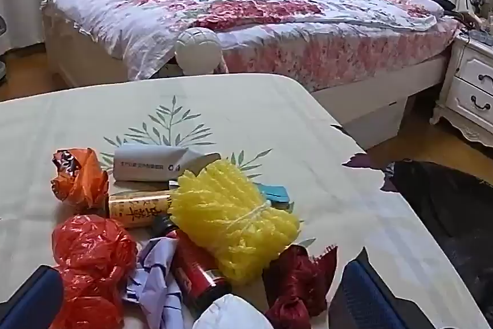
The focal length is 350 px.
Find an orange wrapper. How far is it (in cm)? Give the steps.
Location: (81, 182)
Edges: (54, 179), (108, 179)
Size in pixels = 108 - 54 = 54 px
Real size ≈ 3.9 cm
Distance = focal length · real size / size in pixels = 350 · 3.9 / 54 = 25.3 cm
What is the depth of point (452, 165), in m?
1.38
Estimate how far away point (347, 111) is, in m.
1.15
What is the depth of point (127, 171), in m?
0.28
